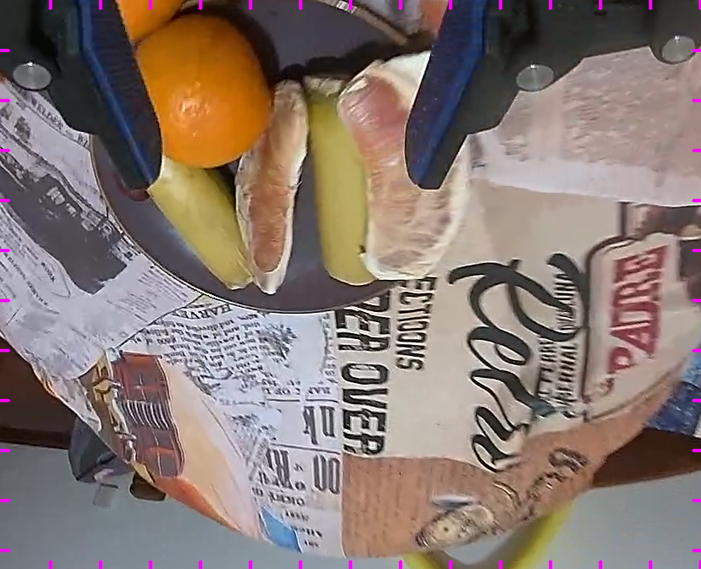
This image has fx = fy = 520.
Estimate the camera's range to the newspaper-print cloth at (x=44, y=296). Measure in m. 0.36 meters
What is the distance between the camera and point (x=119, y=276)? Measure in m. 0.33 meters
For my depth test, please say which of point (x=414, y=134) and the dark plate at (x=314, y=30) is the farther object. the dark plate at (x=314, y=30)
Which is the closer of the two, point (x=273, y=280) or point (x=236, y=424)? point (x=273, y=280)
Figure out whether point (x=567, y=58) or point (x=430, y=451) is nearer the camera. point (x=567, y=58)
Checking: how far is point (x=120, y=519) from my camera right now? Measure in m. 1.54 meters
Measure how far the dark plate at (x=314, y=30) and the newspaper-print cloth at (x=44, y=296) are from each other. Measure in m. 0.29 meters
